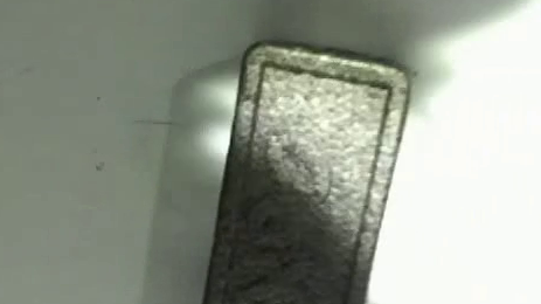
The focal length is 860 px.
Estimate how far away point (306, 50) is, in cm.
25.3
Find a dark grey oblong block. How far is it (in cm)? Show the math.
Pixel: (320, 111)
Edge pixels: (216, 236), (371, 265)
Span in pixels = √((371 - 216)² + (265 - 236)²) = 158 px
Actual span ≈ 4.8 cm
Distance = focal length × actual span / span in pixels = 860 × 4.8 / 158 = 26.1 cm
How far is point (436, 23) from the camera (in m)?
0.265
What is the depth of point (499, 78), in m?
0.265
